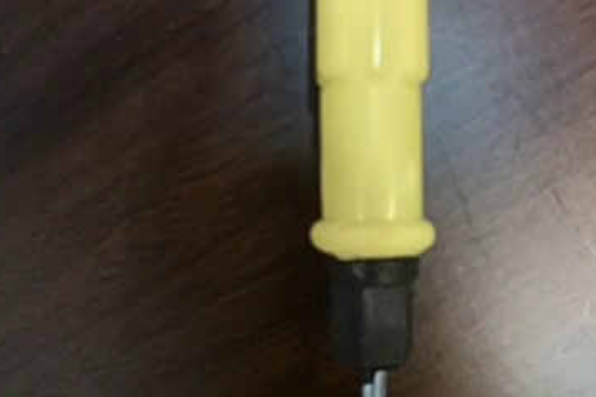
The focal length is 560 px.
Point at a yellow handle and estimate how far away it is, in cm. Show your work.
Position in the image: (373, 49)
Edge pixels: (316, 16), (426, 16)
Apparent size = 426 - 316 = 110 px
Real size ~ 1.6 cm
Depth = focal length * real size / apparent size = 560 * 1.6 / 110 = 8.1 cm
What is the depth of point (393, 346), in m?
0.080
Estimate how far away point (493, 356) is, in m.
0.101
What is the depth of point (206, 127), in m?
0.100
